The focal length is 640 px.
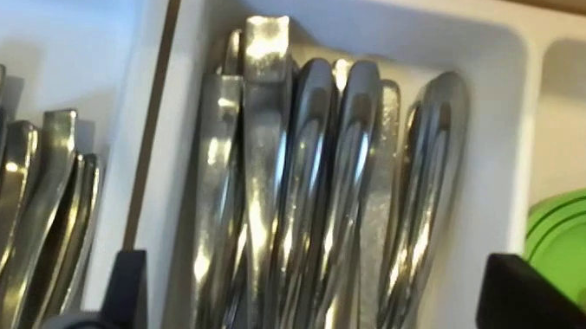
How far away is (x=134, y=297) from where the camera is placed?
127 mm

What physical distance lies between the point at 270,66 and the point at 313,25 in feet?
0.075

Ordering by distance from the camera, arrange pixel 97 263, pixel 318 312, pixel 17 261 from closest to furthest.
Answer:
pixel 97 263 < pixel 17 261 < pixel 318 312

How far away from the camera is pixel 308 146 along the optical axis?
0.240 m

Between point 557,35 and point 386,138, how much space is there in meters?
0.066

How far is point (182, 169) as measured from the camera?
0.217m

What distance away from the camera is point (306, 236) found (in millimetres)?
235

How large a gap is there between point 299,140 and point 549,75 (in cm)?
10.1

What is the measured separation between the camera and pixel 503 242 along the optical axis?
226mm

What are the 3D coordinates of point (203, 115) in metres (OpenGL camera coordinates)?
(-0.033, 0.018, -0.231)

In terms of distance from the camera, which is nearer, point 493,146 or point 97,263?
point 97,263

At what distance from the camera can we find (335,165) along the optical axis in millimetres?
245

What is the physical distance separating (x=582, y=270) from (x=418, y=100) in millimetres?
93

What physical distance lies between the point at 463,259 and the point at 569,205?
5.7cm

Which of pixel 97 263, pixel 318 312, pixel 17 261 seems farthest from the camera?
pixel 318 312

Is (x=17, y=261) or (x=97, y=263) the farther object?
(x=17, y=261)

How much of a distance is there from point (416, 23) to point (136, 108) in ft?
0.349

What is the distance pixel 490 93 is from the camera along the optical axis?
0.253 metres

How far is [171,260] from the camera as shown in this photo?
0.719 ft

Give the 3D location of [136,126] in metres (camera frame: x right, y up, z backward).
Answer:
(-0.050, 0.012, -0.201)

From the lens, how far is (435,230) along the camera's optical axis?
248mm

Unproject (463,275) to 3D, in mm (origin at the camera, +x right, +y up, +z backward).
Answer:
(60, -40, -239)

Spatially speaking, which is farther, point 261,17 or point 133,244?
point 261,17
